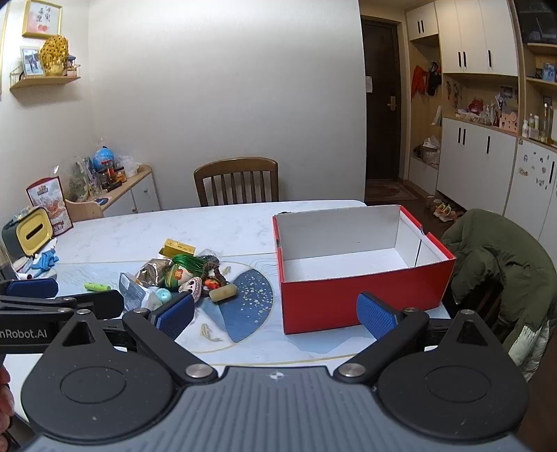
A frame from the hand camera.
range the tan cylinder located at <224, 293> to the open red shoebox located at <359, 264>: 0.278 meters.
measured depth of the yellow box located at <177, 248>: 0.547 meters.
camera-to-grey pouch located at <131, 291> distance: 0.406 meters.
viewer distance to the tan cylinder located at <224, 293>: 0.451 meters.
straight-line distance the spot at pixel <234, 104> to the yellow box located at <177, 248>: 1.025 meters.
measured depth of the spot at pixel <303, 338>: 0.374 meters.
the spot at pixel <413, 340> z-depth: 0.070 meters.
farthest of the spot at pixel <418, 123> and the open red shoebox located at <359, 264>: The spot at pixel <418, 123>.
